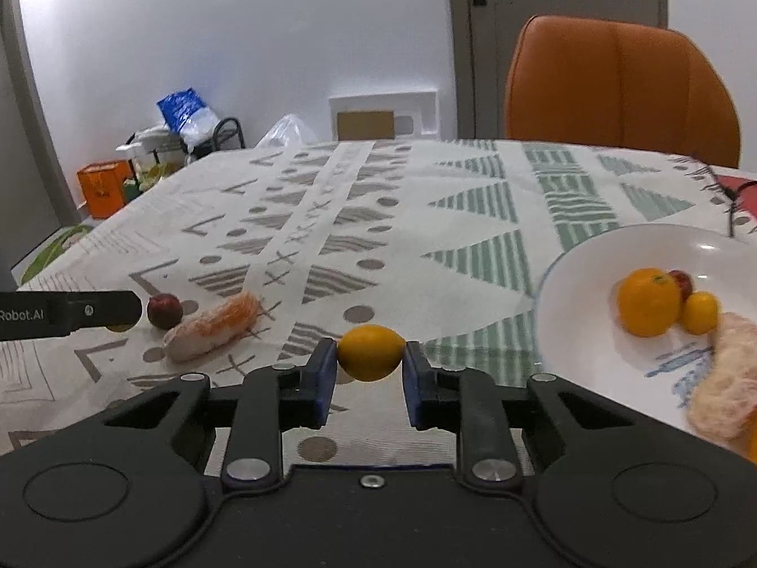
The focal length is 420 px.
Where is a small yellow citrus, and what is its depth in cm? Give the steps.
Location: (371, 350)
Edges: (362, 381), (375, 324)
Size in the image = √((375 - 362)² + (381 - 324)²) = 58 px
Actual size ≈ 1.9 cm
Distance = focal length × actual size / size in the image = 420 × 1.9 / 58 = 13.8 cm
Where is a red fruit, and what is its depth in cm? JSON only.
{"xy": [165, 309], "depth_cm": 25.3}
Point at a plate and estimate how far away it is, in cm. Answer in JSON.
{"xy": [580, 340], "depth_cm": 18.8}
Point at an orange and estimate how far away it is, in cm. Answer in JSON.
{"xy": [648, 299], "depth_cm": 18.4}
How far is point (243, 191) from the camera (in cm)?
43.4
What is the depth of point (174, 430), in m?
0.06
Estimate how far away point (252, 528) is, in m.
0.04
